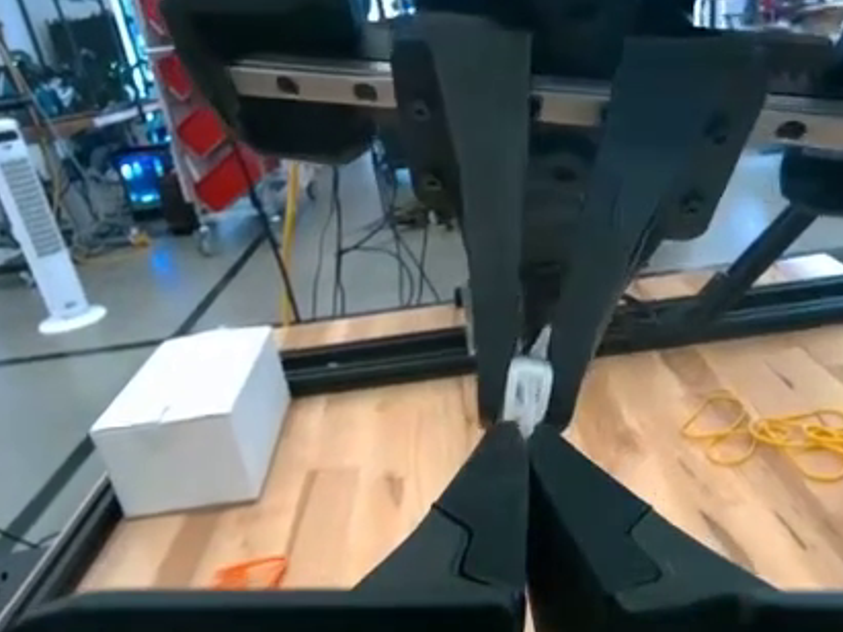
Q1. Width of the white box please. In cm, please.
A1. 15.8 centimeters

